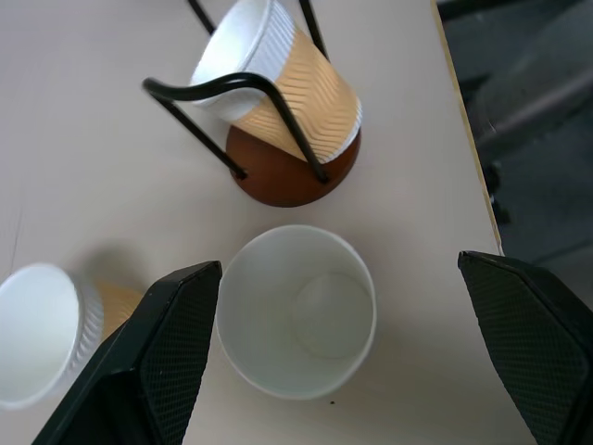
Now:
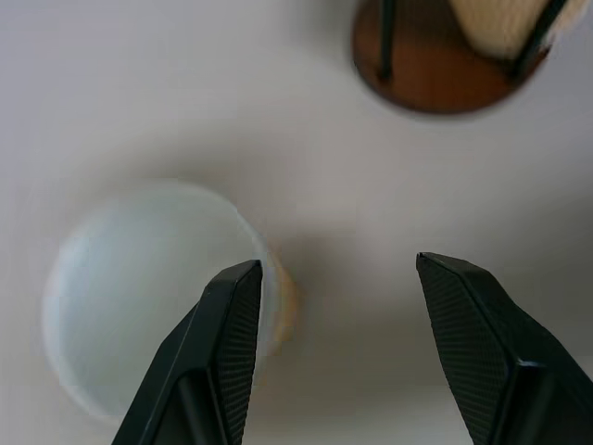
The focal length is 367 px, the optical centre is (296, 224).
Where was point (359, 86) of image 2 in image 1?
[231, 182]
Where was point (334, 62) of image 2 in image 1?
[218, 163]
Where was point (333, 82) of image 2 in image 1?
[215, 178]
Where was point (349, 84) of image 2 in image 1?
[225, 180]
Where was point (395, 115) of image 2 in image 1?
[251, 205]
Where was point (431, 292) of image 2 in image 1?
on the gripper
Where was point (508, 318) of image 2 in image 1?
on the gripper
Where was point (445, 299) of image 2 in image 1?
on the gripper
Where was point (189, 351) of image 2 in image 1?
on the gripper
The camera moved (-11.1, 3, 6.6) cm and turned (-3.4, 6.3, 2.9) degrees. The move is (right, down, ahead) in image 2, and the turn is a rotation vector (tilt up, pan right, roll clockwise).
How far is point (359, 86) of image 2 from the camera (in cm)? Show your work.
In image 1: (231, 182)
Lens distortion: small
With the camera's turn undone = (231, 182) rotated by (3.4, -6.3, -2.9) degrees = (185, 163)
Disparity in x = 185 - 359 = -174 px
Pixels from centre = 185 - 296 = -111 px
Depth = (focal length * move right - pixels from centre * move ahead) / disparity = (367 * (-11.1) - (-111) * 6.6) / (-174) = (-4073.7 - (-732.6)) / (-174) = -3341.1 / (-174) = 19.2 cm
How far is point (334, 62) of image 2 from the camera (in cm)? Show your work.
In image 1: (218, 163)
Lens distortion: small
With the camera's turn undone = (218, 163) rotated by (3.4, -6.3, -2.9) degrees = (170, 143)
Disparity in x = 170 - 334 = -164 px
Pixels from centre = 170 - 296 = -126 px
Depth = (focal length * move right - pixels from centre * move ahead) / disparity = (367 * (-11.1) - (-126) * 6.6) / (-164) = (-4073.7 - (-831.6)) / (-164) = -3242.1 / (-164) = 19.8 cm
